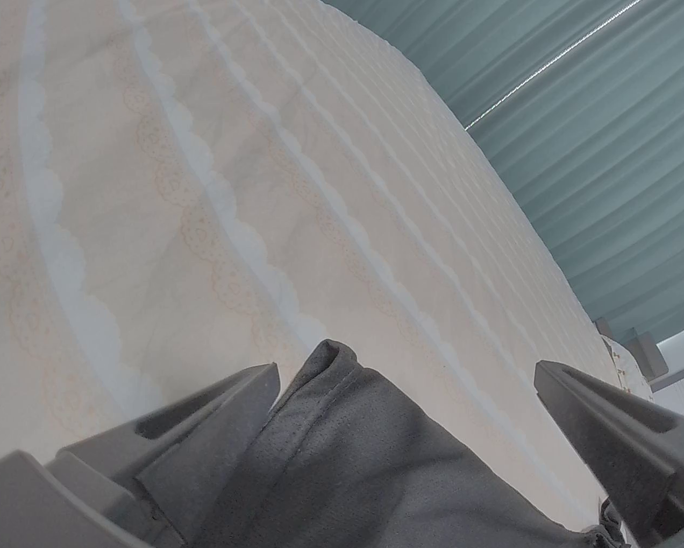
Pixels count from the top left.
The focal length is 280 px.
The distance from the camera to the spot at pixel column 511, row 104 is 0.996 meters.
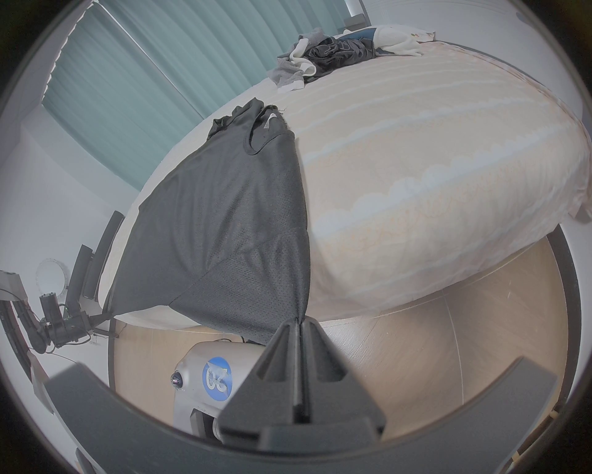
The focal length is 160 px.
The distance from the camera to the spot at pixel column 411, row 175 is 0.094 meters.
